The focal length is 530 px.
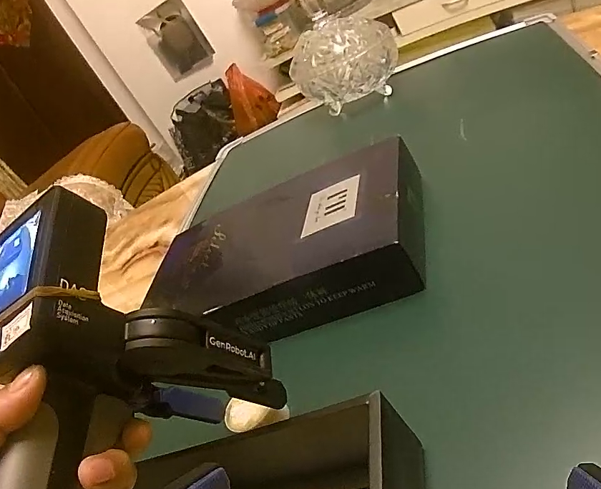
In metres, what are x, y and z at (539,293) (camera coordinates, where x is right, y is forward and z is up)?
(0.149, 0.311, -0.028)

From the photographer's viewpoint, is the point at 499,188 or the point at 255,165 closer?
the point at 499,188

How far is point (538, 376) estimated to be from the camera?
267mm

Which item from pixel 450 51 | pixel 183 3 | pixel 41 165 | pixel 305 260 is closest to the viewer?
pixel 305 260

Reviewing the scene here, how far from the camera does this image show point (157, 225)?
0.847 meters

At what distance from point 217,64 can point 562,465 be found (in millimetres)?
2257

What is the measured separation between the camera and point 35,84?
2.629 metres

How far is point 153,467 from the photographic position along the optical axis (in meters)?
0.300

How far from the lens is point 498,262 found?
1.156 feet

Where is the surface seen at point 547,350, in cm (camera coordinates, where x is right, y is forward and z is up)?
(14.0, 27.5, -5.8)

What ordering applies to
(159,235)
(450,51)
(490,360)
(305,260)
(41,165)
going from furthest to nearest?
(41,165) > (159,235) > (450,51) > (305,260) > (490,360)

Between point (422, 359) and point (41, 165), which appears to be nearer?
point (422, 359)

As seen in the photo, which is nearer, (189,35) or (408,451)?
(408,451)

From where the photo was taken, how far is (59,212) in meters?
0.219

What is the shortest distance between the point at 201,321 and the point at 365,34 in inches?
21.22

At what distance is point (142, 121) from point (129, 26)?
1.548 ft

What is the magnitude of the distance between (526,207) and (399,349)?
0.151 metres

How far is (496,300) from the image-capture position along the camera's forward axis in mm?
325

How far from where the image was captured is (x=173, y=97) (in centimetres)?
235.6

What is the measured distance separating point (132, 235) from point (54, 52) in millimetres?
2165

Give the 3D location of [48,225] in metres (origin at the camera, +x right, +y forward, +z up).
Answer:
(-0.110, 0.214, 0.012)

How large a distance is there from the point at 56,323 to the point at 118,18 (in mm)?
2352

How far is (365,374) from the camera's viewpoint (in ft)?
1.116
